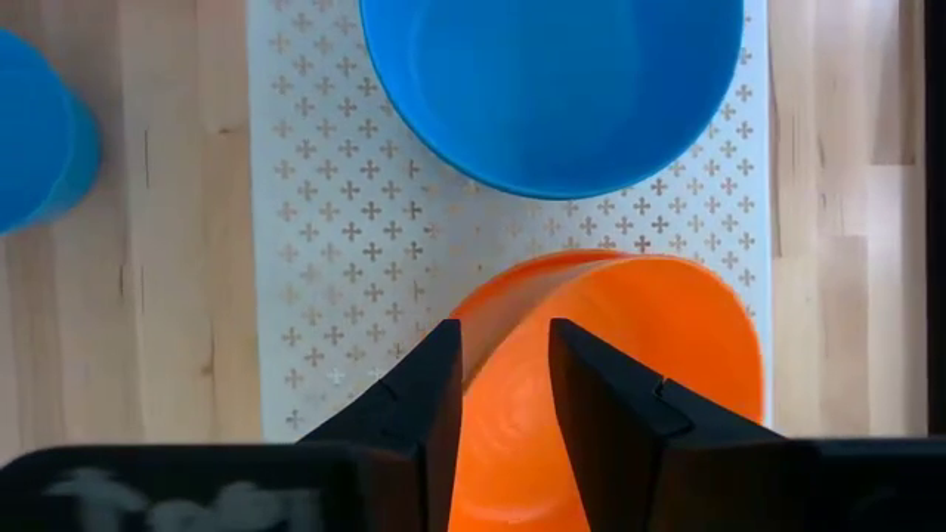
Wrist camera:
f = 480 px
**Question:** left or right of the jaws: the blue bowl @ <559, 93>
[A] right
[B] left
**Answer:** A

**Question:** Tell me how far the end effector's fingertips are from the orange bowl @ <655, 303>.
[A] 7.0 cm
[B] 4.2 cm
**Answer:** A

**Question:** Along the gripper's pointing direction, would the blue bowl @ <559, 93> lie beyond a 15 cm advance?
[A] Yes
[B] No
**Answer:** B

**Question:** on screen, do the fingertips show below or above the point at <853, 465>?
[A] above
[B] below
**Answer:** A

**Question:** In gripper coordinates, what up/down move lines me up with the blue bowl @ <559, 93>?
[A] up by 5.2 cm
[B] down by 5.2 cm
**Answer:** A

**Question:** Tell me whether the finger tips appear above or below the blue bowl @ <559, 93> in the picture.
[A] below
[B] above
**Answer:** A

